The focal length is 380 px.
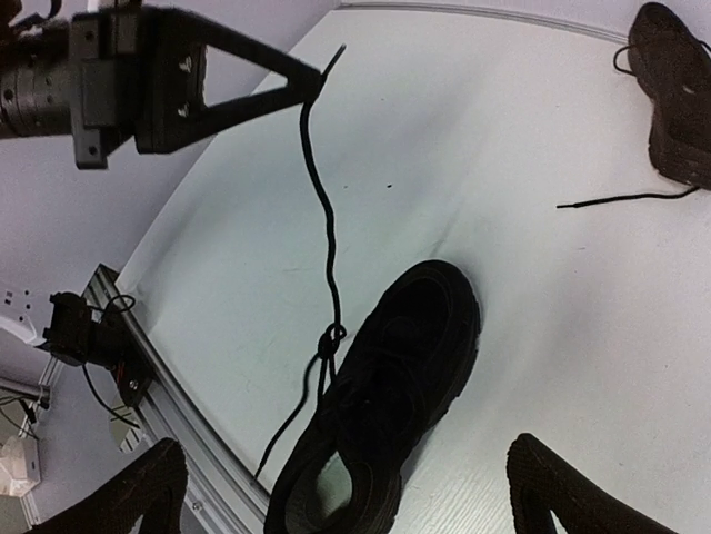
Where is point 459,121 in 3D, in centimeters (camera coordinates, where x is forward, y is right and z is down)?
(43.2, 13.7, -17.8)

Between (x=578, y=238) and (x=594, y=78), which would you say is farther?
(x=594, y=78)

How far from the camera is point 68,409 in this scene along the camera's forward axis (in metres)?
0.539

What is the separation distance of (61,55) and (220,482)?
16.23 inches

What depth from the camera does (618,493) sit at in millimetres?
220

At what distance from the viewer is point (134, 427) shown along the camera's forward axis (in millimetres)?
448

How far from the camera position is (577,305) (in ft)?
0.978

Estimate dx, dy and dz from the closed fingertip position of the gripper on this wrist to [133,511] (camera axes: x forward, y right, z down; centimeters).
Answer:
(-2.9, -5.0, 0.3)

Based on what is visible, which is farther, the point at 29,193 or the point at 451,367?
the point at 29,193

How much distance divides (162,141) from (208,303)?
371 mm

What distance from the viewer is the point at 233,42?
5.46 inches

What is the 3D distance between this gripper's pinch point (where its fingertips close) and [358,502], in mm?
174

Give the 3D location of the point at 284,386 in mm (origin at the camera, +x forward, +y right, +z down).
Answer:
(392, -66, 126)

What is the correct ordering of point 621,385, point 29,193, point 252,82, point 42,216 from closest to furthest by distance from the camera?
point 621,385, point 29,193, point 42,216, point 252,82

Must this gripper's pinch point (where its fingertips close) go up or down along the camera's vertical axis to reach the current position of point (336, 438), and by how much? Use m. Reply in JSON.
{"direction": "down", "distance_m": 0.064}

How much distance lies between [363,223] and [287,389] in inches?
7.96

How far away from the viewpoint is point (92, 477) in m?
0.453

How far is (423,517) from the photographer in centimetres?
28.2

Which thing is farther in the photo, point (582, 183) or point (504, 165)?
point (504, 165)

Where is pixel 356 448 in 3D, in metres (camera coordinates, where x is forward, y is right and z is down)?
(0.235, 0.006, 0.120)

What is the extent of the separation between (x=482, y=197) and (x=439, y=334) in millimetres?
175

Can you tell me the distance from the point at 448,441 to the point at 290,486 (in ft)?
0.457

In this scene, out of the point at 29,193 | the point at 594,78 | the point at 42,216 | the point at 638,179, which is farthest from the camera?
the point at 42,216

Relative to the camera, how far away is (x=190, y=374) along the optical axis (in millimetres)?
455

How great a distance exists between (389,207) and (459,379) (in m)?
0.209

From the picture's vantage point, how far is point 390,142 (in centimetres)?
46.4

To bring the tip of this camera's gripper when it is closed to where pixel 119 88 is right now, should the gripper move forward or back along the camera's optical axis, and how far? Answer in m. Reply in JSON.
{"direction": "forward", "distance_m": 0.026}
